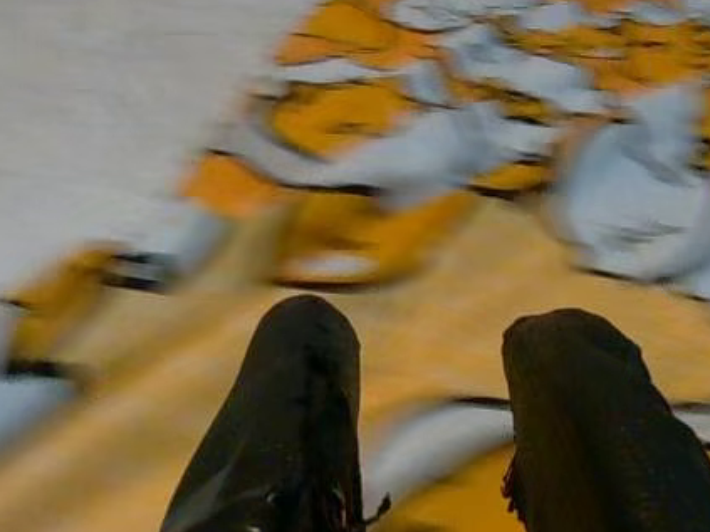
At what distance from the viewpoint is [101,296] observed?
30.6 cm

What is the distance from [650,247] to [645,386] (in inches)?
11.05

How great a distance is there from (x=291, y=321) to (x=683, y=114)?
1.439ft

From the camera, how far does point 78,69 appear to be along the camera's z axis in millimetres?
550

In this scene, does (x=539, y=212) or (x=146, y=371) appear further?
(x=539, y=212)

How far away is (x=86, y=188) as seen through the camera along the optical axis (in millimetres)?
407

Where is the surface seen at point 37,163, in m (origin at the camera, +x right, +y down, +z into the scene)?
(-0.198, -0.064, 0.432)

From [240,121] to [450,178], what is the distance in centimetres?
16.6

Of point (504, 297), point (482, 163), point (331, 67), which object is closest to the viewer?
point (504, 297)

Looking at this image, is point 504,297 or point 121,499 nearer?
point 121,499

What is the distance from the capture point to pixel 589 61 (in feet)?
1.74

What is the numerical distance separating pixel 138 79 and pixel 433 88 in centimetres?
23.0

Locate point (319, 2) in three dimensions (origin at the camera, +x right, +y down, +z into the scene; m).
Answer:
(-0.035, -0.261, 0.677)

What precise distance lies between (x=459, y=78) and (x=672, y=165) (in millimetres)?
171

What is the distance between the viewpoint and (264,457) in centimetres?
6.4

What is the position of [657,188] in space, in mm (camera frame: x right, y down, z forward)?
(169, -43, 375)

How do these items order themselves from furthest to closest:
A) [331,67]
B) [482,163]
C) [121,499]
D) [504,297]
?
[331,67] > [482,163] > [504,297] > [121,499]

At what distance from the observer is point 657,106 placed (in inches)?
18.04

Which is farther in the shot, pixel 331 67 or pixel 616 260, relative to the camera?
pixel 331 67

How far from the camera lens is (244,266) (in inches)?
12.31

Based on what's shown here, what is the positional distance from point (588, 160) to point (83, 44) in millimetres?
440

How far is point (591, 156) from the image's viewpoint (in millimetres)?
396

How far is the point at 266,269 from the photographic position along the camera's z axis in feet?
1.02
